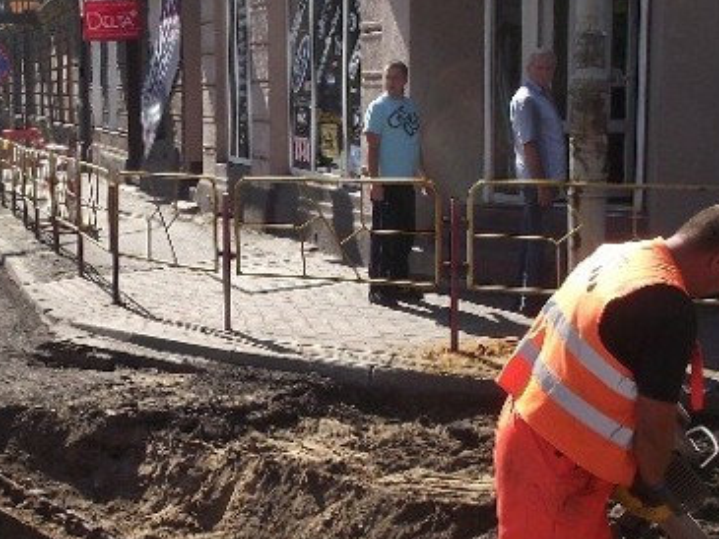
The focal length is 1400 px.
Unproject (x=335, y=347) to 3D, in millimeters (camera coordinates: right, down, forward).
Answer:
(-160, 512, 9206)

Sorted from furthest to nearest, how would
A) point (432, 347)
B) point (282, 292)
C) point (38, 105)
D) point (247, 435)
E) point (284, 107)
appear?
point (38, 105) > point (284, 107) > point (282, 292) > point (432, 347) > point (247, 435)

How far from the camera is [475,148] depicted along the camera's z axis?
497 inches

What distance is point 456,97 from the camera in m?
12.6

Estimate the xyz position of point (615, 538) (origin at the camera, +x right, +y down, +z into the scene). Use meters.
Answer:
(1.10, 1.16, 6.17)

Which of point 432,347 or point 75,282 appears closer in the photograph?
point 432,347

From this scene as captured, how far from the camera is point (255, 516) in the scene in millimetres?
7042

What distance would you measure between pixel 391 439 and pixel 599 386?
3.82 meters

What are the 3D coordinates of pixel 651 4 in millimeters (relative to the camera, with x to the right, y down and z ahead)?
(2280, -2090, 11440)

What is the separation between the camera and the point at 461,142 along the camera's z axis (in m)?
12.6

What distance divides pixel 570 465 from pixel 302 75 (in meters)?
12.2

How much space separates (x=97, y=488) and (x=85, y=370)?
1948 millimetres

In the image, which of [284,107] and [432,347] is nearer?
[432,347]

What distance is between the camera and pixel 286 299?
11.4 metres

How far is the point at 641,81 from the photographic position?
11706mm

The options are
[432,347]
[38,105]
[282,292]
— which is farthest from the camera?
[38,105]

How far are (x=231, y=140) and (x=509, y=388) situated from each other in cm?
1500

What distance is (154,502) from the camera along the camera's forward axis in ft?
24.1

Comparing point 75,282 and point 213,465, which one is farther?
point 75,282

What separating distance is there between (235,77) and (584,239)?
1054 centimetres

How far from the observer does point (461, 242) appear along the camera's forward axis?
11.4 meters

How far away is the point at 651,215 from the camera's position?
36.7 ft

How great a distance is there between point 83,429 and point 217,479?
95 centimetres
